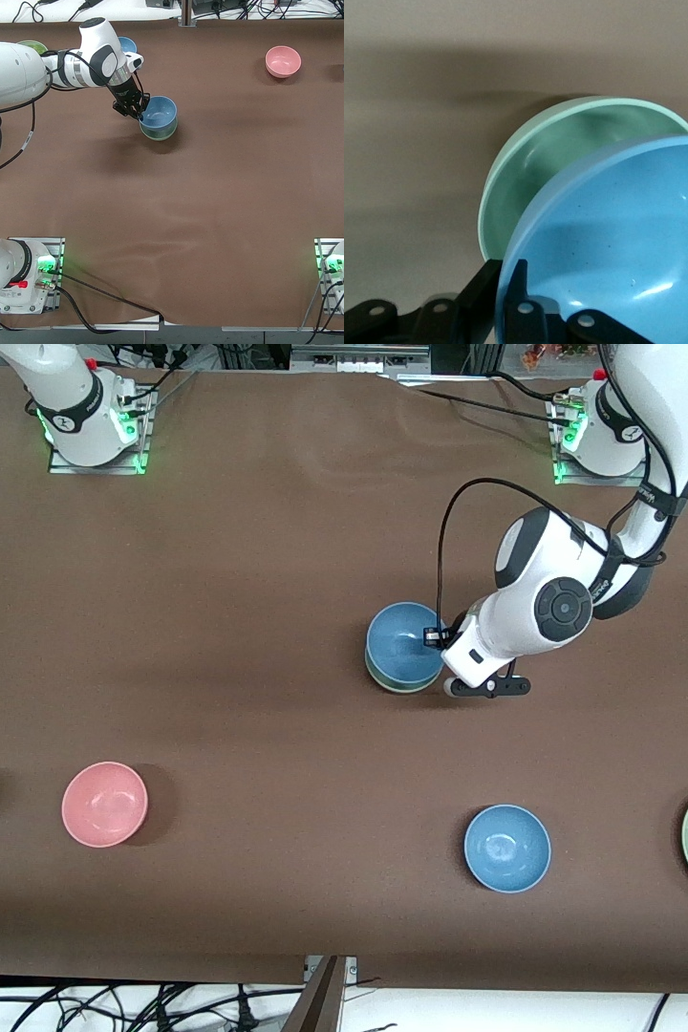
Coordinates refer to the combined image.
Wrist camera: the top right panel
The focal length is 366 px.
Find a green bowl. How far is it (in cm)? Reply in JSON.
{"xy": [545, 158], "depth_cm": 22.3}
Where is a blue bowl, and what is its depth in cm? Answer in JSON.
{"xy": [672, 253], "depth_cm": 16.0}
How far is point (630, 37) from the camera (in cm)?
22.4
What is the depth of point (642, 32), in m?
0.23
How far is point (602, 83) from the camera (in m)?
0.23
